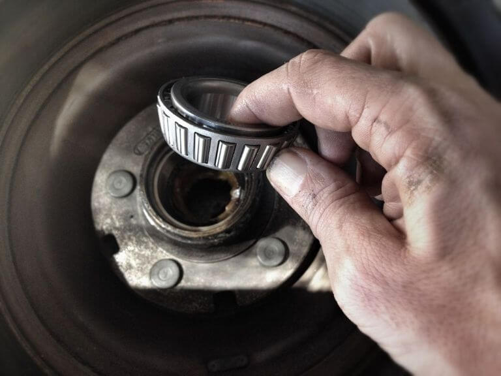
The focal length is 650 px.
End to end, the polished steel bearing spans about 6 cm.
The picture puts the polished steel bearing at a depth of 30 cm.
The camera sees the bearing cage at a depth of 30 cm.
